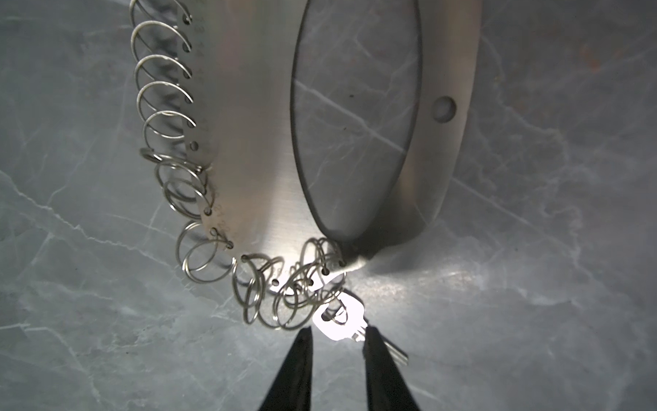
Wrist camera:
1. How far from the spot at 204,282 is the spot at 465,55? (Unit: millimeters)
Roughly 157 millimeters in a straight line.
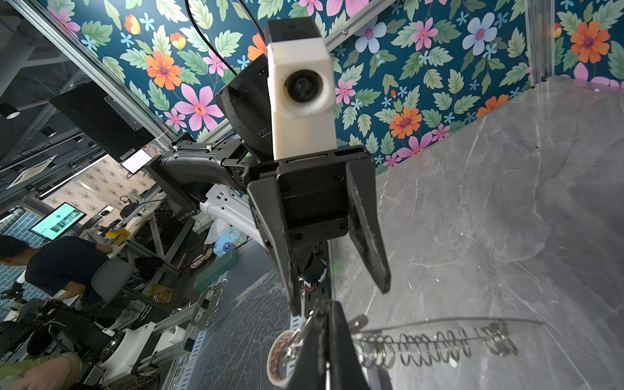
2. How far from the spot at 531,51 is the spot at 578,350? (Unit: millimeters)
Roughly 688 millimeters in a straight line.
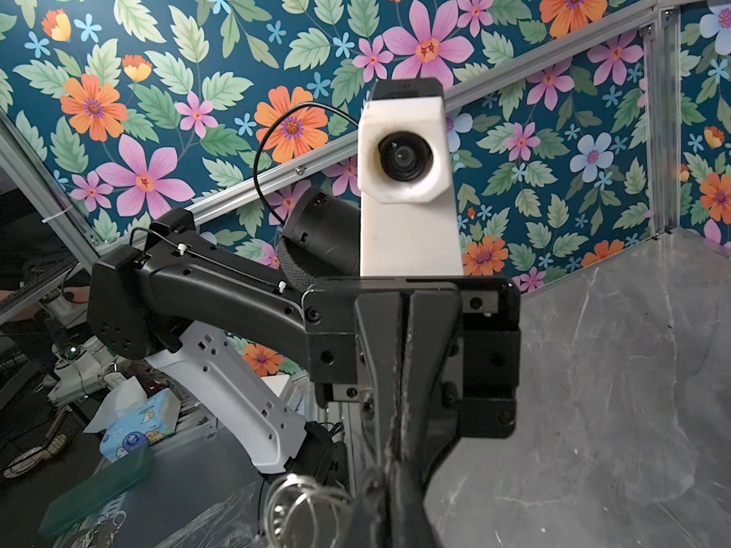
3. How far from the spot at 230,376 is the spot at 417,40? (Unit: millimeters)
Roughly 544 millimeters in a straight line.
